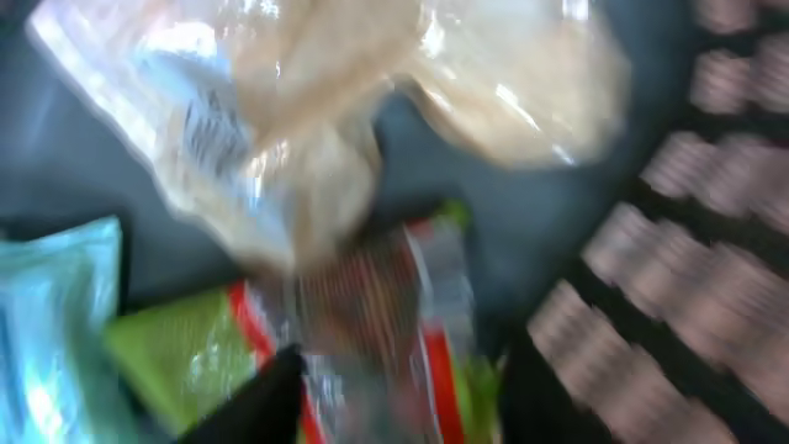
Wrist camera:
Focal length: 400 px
sideways alignment to the red-and-green packet at 413,310: Right by 0.8 centimeters
